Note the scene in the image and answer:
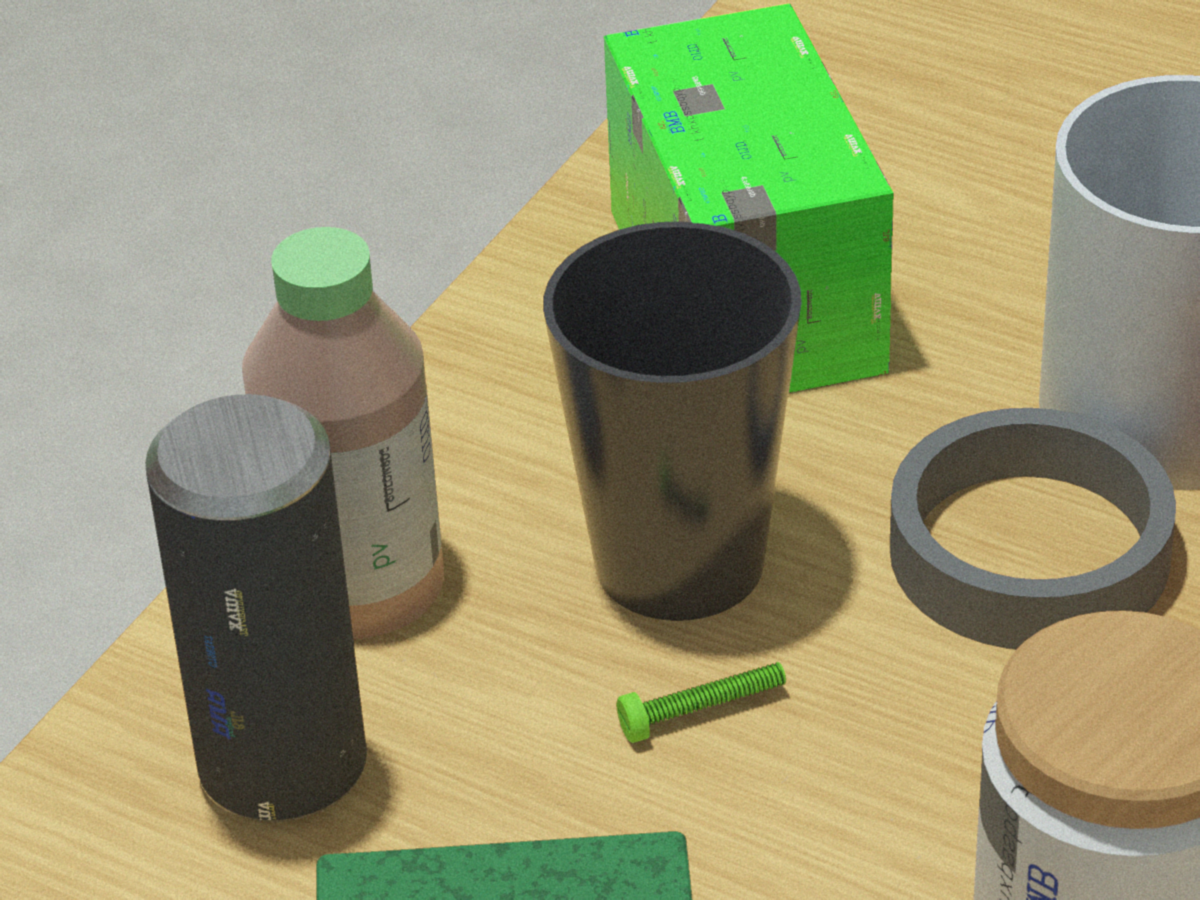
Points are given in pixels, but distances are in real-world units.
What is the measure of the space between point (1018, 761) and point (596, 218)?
41.1 centimetres

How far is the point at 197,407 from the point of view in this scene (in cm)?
94.4

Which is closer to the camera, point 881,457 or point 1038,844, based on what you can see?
point 1038,844

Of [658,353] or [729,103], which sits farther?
[729,103]

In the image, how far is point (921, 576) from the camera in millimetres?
1051

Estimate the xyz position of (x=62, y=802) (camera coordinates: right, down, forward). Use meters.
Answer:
(-0.167, 0.109, 1.012)

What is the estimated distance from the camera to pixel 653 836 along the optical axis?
0.94 metres

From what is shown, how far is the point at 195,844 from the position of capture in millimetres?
996

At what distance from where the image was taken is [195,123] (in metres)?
2.54

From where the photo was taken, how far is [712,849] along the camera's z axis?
0.99 metres

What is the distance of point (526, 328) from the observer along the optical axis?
1180 millimetres

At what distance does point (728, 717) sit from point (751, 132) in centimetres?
21.9

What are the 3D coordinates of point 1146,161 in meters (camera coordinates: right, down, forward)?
(0.187, -0.099, 1.114)

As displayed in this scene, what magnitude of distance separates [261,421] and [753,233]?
22.6cm

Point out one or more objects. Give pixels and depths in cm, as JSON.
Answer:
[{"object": "cup", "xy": [675, 436], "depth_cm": 99.8}, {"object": "bolt", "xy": [693, 699], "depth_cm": 102.2}]

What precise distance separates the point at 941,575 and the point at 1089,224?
0.12m

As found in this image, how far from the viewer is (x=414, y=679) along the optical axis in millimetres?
1047

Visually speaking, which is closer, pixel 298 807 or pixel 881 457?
pixel 298 807
